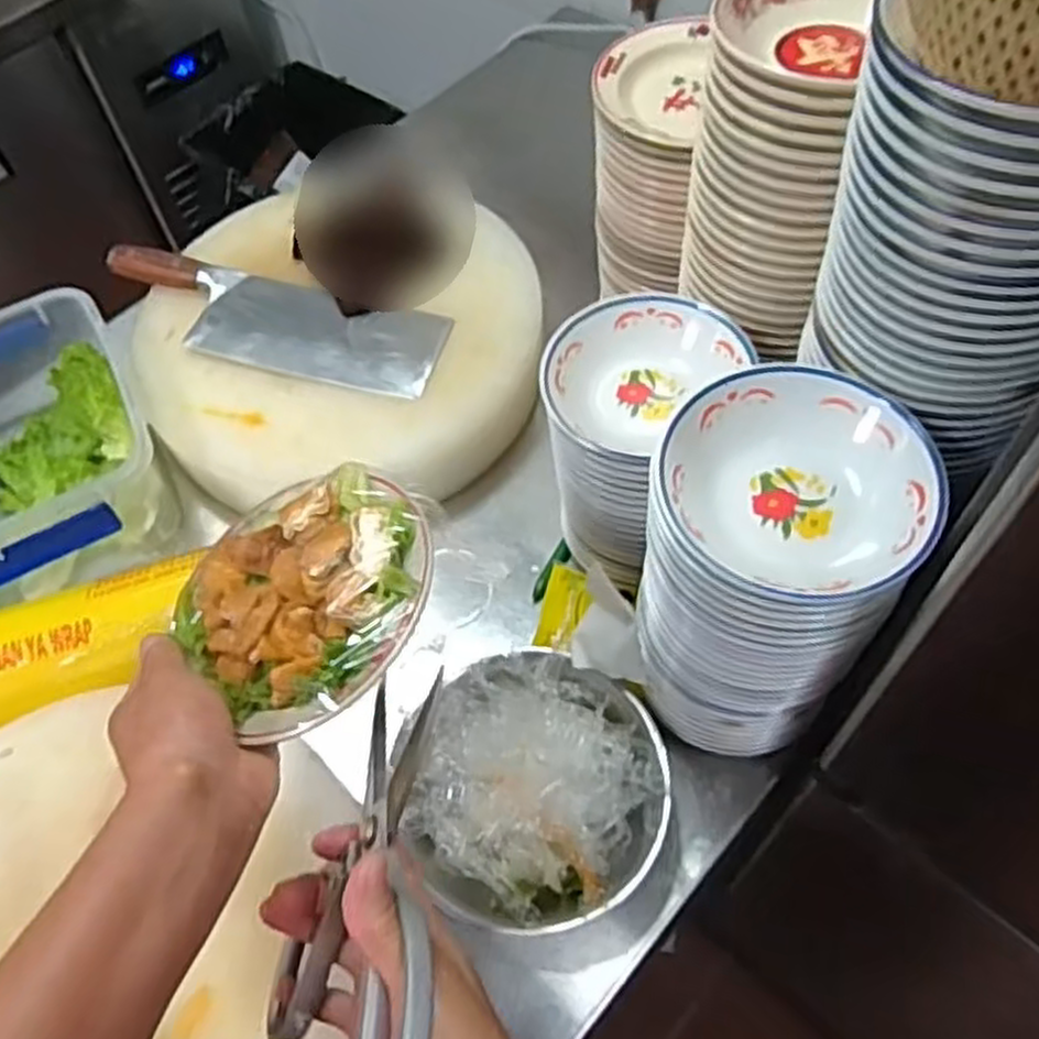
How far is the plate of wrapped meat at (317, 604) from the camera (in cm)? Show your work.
Endpoints: (190, 663), (426, 512)
Physical size ≈ 13.8 cm
Size in the image = √((426 − 190)² + (663 − 512)²) = 280 px
Focal length ≈ 880 px
Depth = focal length × physical size ÷ size in the image = 880 × 13.8 ÷ 280 = 43.4 cm
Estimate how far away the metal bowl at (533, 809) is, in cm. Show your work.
Endpoints: (533, 647), (533, 936)
Physical size ≈ 19.9 cm
Size in the image = 936 − 647 = 289 px
Depth = focal length × physical size ÷ size in the image = 880 × 19.9 ÷ 289 = 60.6 cm
